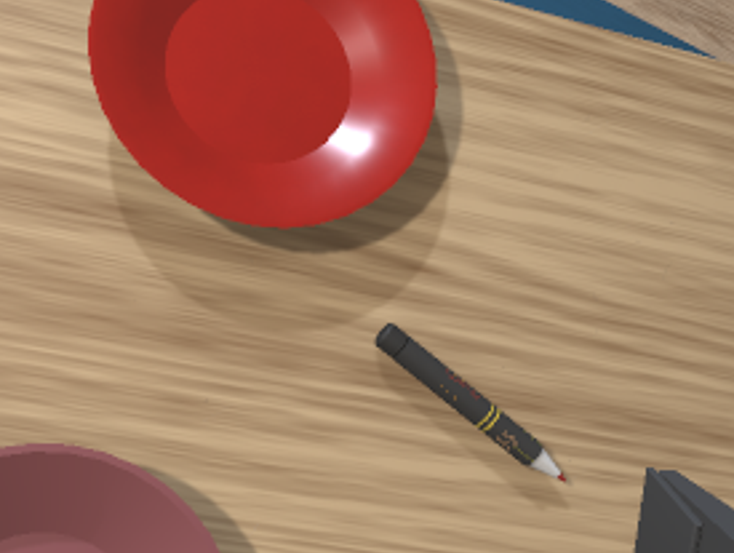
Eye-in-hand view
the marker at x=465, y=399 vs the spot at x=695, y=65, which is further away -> I'd go with the spot at x=695, y=65.
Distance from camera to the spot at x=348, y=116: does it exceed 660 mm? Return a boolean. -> False
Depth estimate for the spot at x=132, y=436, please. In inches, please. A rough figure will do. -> Depth: 13 in.
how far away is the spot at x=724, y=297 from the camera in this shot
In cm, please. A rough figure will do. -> About 43 cm.
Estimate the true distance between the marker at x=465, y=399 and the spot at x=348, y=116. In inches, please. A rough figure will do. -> roughly 5 in
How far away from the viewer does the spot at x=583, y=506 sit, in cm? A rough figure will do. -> The camera is 38 cm from the spot at x=583, y=506.
